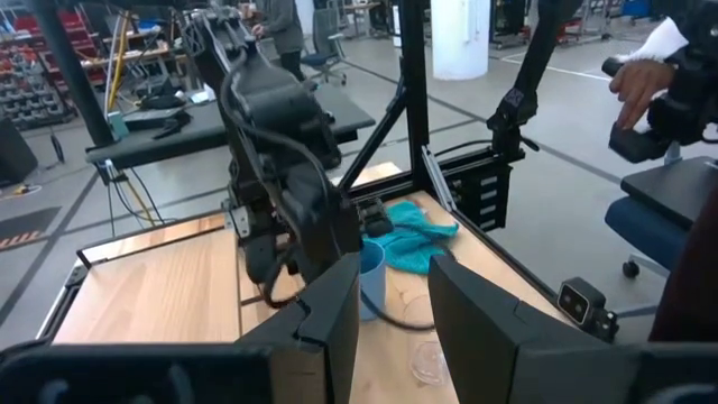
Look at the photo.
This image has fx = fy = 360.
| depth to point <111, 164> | 110 cm |
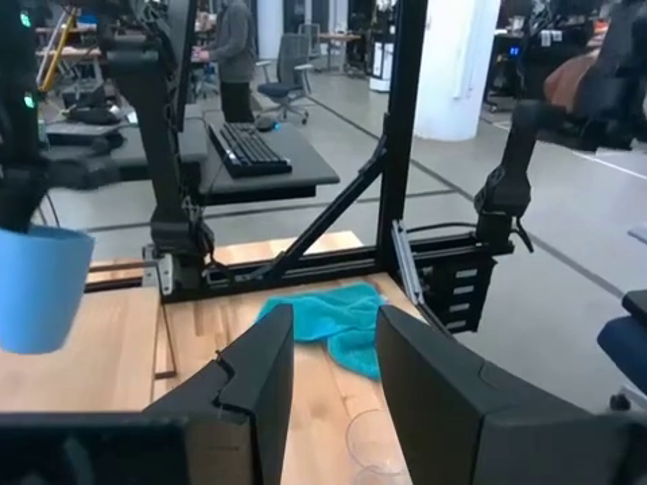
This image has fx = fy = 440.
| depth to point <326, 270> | 90 cm |
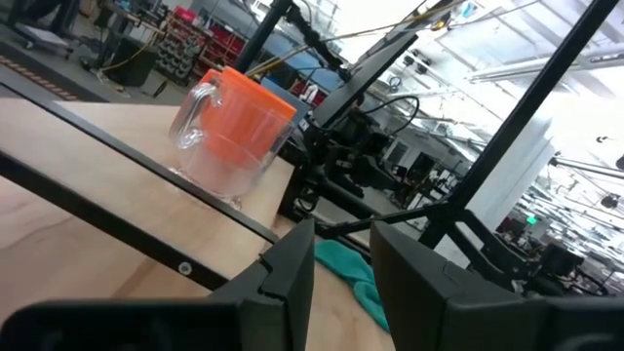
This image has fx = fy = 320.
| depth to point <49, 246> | 31 cm |
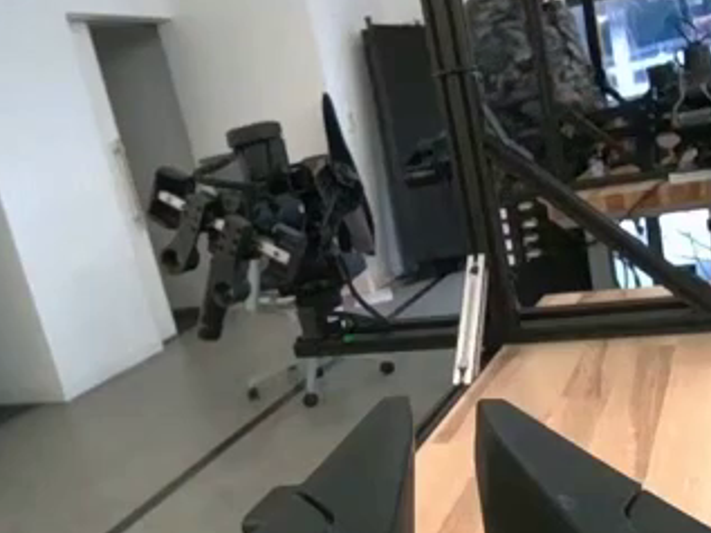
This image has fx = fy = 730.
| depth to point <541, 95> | 201 cm |
